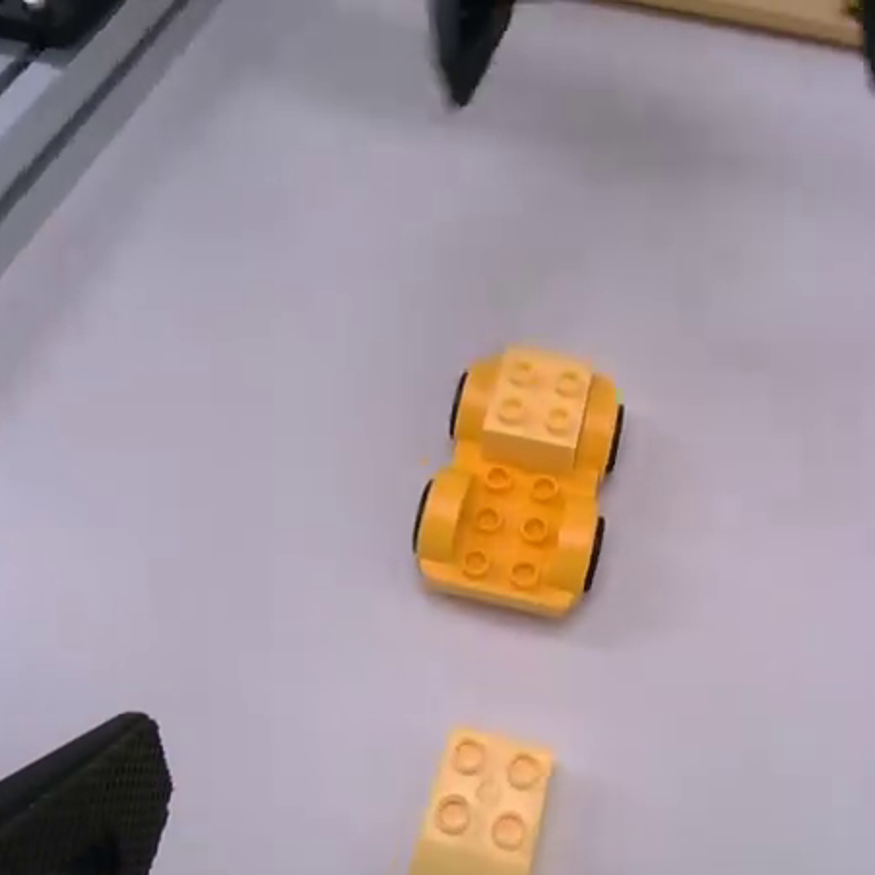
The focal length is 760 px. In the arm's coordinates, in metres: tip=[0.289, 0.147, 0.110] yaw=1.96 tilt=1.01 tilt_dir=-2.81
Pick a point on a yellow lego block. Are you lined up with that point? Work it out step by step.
Yellow lego block: pixel (472, 862)
Spot straight below the gripper: (491, 854)
Offset right in the image ≈ -0.005 m
Offset up in the image ≈ -0.002 m
Image right, in the arm's axes = (cos(yaw), sin(yaw)) = (cos(1.96), sin(1.96)) = (-0.379, 0.925)
Image up, in the arm's axes = (-sin(yaw), cos(yaw)) = (-0.925, -0.379)
Move = offset right × image right + offset up × image up = -0.005 × (-0.379, 0.925) + (-0.002) × (-0.925, -0.379) = (0.004, -0.004) m
Target = tip + move = (0.289, 0.147) + (0.004, -0.004) = (0.293, 0.143) m
Distance to move = √(0.004² + (-0.004)²) = 0.006 m
Lined up (within 0.02 m)? 0.006 < 0.02, so yes
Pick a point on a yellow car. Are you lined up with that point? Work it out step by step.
Yellow car: pixel (507, 524)
Spot straight below the gripper: (491, 854)
Offset right in the image ≈ 0.004 m
Offset up in the image ≈ 0.099 m
Image right, in the arm's axes = (cos(yaw), sin(yaw)) = (cos(1.96), sin(1.96)) = (-0.379, 0.925)
Image up, in the arm's axes = (-sin(yaw), cos(yaw)) = (-0.925, -0.379)
Move = offset right × image right + offset up × image up = 0.004 × (-0.379, 0.925) + 0.099 × (-0.925, -0.379) = (-0.093, -0.034) m
Target = tip + move = (0.289, 0.147) + (-0.093, -0.034) = (0.196, 0.113) m
Distance to move = √((-0.093)² + (-0.034)²) = 0.099 m
Lined up (within 0.02 m)? 0.099 ≥ 0.02, so no
